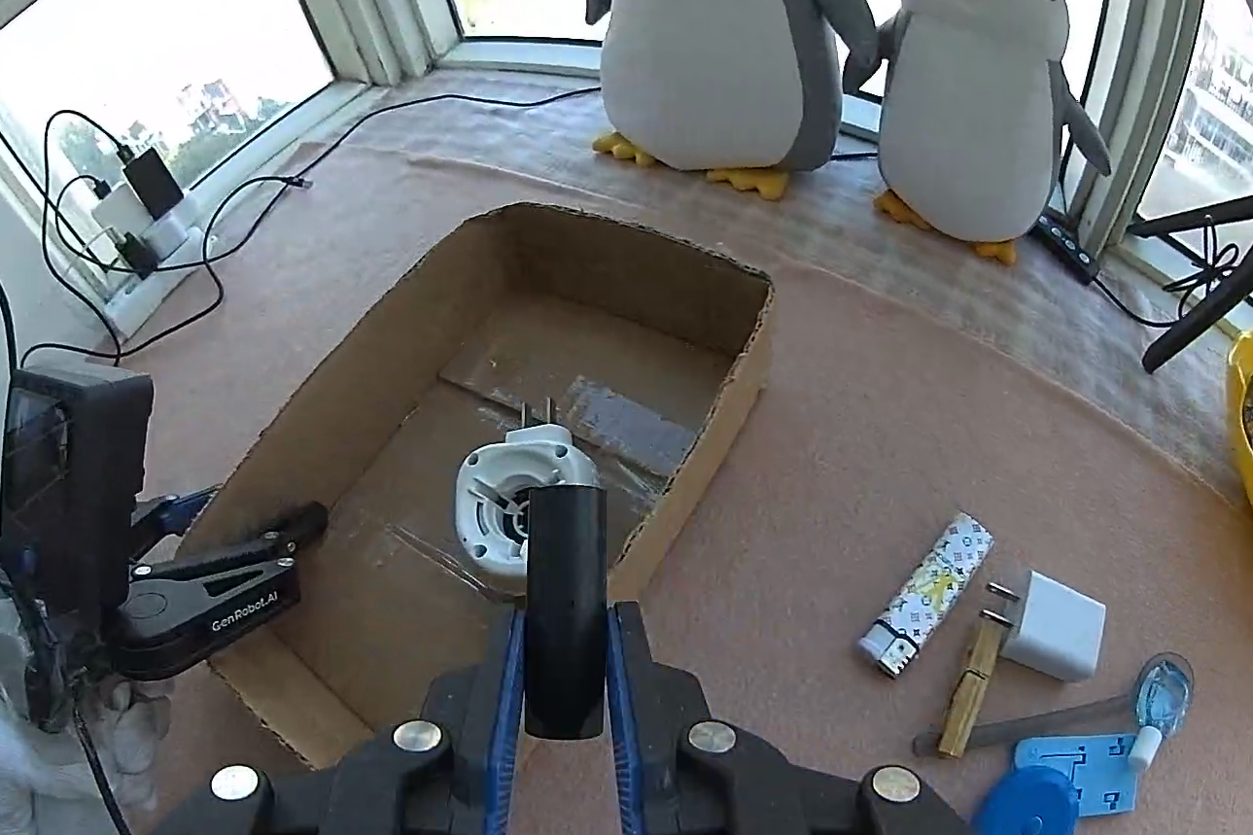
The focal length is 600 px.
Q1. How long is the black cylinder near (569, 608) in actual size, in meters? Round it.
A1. I make the black cylinder near (569, 608) about 0.05 meters.

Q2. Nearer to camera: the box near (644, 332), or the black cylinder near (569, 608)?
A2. Closer: the black cylinder

